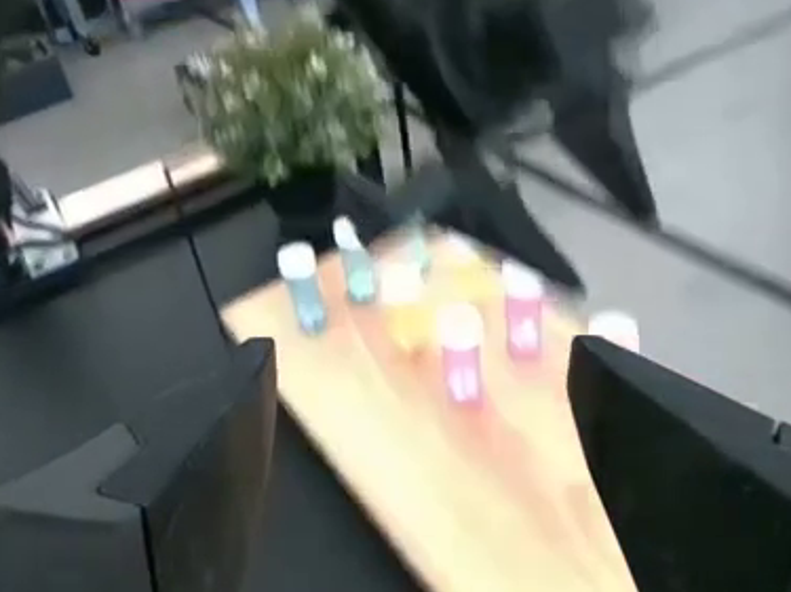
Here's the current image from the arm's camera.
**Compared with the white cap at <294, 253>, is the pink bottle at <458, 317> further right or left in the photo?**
right

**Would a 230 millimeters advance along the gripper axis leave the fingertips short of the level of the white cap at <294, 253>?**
yes

